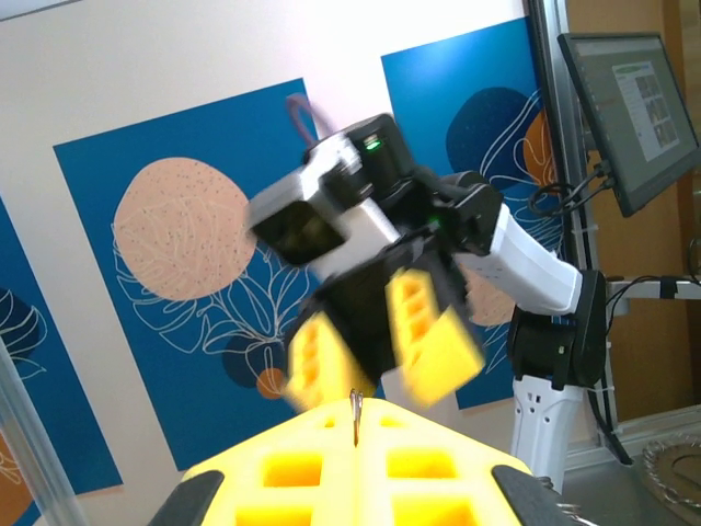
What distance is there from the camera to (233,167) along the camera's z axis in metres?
0.686

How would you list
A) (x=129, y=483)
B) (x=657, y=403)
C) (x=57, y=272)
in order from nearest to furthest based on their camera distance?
(x=57, y=272)
(x=129, y=483)
(x=657, y=403)

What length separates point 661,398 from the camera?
3.312 feet

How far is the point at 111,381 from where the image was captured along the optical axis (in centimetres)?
77.3

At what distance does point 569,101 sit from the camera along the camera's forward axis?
63.9 cm

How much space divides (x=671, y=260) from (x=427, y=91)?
695 mm

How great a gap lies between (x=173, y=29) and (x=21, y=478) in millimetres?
818

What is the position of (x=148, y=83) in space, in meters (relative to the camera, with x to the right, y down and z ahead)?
(-0.311, -0.273, 0.655)

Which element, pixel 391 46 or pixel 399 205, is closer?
pixel 399 205

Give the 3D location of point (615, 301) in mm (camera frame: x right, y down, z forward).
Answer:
(432, 65, 699)

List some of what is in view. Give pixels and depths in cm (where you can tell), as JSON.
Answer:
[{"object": "keyring", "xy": [355, 414]}, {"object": "monitor", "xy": [635, 103], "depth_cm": 58.4}]

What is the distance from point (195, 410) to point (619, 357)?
0.926 metres

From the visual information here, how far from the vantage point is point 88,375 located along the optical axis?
77.0 centimetres

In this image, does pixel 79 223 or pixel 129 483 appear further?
pixel 129 483

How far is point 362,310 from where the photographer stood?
247mm

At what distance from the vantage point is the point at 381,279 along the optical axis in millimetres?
237

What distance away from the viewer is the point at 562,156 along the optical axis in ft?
2.179

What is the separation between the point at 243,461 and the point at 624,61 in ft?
2.399
